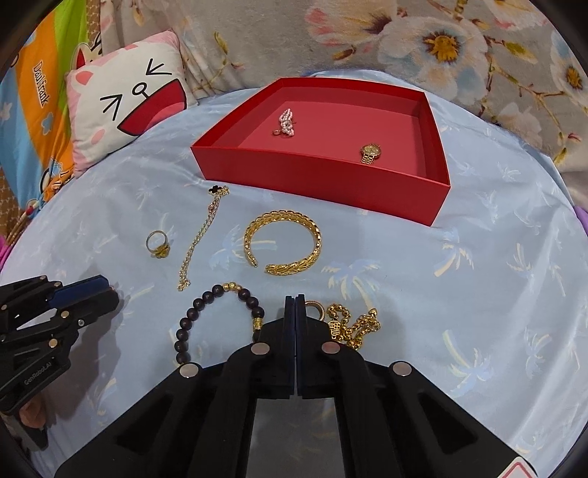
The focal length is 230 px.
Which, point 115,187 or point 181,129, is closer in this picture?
point 115,187

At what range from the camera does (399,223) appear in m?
0.177

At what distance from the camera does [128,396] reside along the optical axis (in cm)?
9.4

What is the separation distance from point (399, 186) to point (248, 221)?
4.95 inches

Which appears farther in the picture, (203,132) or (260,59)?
(260,59)

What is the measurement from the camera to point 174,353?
4.63 inches

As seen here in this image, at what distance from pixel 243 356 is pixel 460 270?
0.165 meters

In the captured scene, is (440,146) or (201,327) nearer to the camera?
(201,327)

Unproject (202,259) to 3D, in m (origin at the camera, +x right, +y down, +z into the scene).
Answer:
(-0.073, 0.010, 0.166)

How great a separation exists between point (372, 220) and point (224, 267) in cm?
12.3

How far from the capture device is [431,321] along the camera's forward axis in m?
0.123

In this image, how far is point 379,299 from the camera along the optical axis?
0.137 meters

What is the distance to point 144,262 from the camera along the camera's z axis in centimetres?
16.7

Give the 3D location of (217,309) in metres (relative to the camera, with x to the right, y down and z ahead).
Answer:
(-0.051, 0.041, 0.138)

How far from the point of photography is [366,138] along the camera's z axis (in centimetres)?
25.6

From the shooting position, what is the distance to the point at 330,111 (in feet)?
1.008

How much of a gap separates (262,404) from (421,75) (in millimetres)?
518
